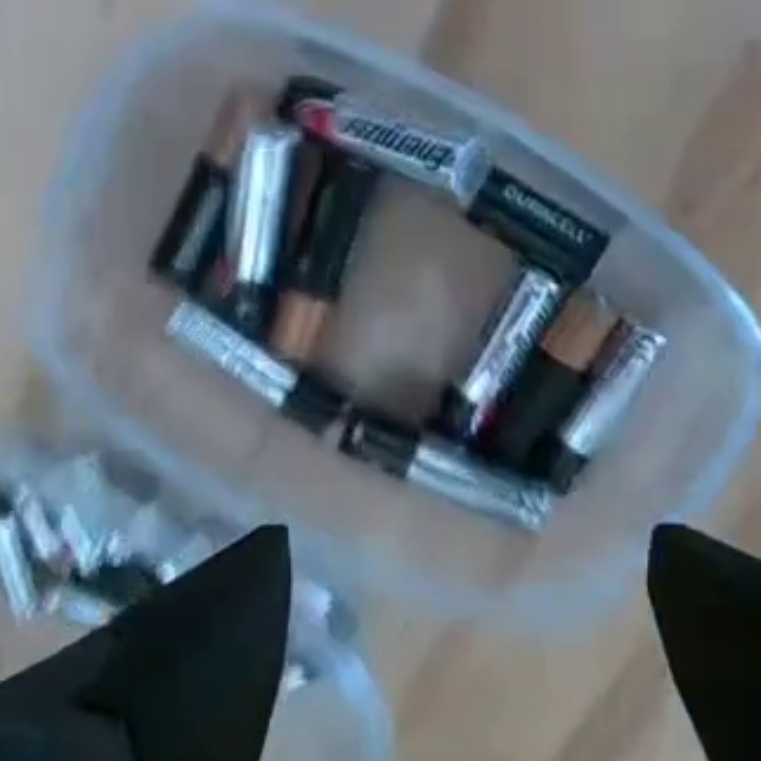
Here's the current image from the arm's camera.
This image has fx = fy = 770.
If this image were mirrored left-to-right, would the copper-topped black cylindrical battery located at (190, 246) then be to the right or left of the black-and-copper battery located at (535, 225)?
=> right
After rotating the photo 90 degrees counterclockwise, is the black-and-copper battery located at (535, 225) lower or higher than the copper-topped black cylindrical battery located at (190, 246)?
=> higher
